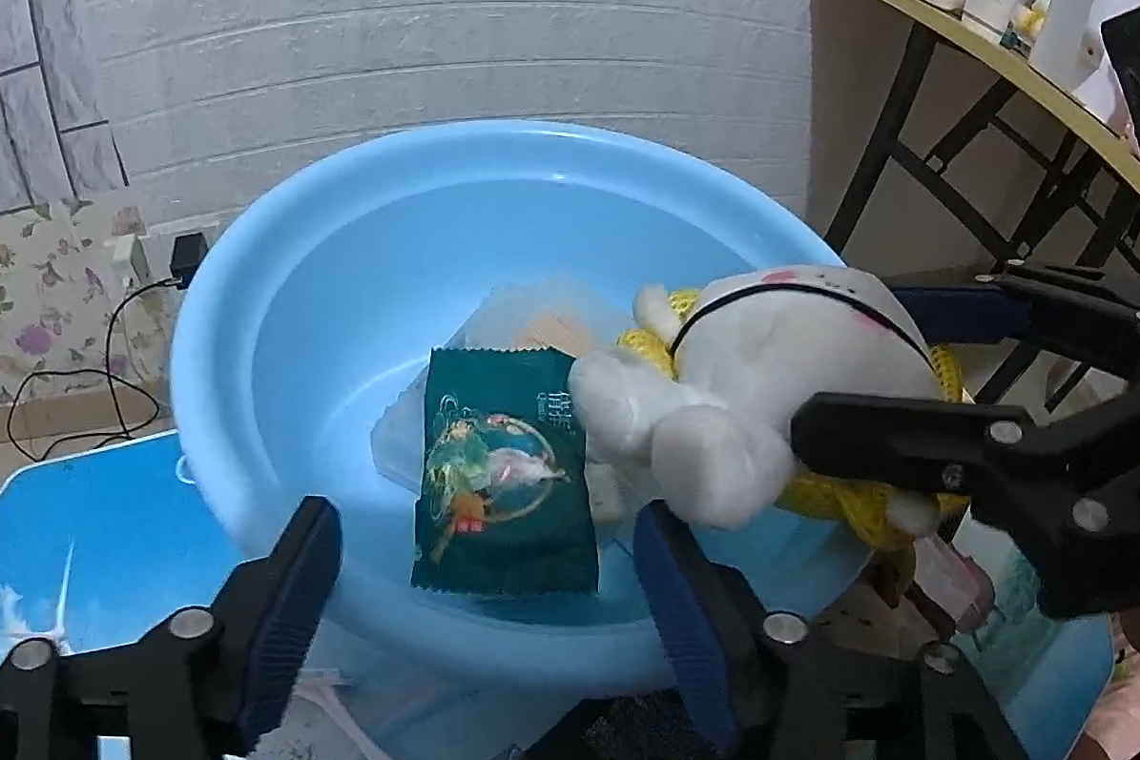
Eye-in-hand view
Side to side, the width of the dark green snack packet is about 1.8 inches.
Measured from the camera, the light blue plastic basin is 9.5 inches away.
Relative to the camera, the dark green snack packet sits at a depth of 6.1 inches.
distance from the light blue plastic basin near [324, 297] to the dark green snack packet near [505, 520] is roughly 5.2 inches
